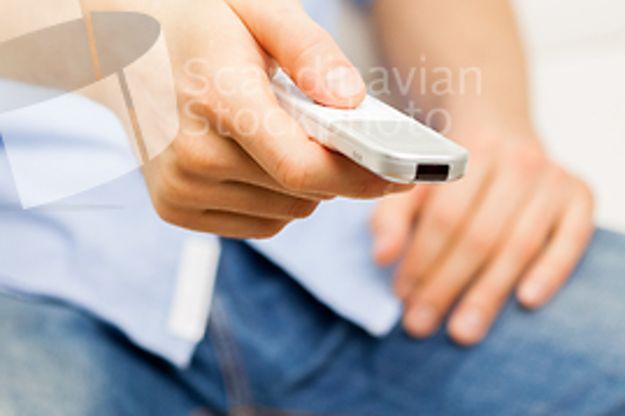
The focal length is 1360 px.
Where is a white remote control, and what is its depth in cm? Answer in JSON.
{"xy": [375, 138], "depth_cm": 50.9}
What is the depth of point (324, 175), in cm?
54.0
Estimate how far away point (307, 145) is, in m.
0.54
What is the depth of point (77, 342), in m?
0.75
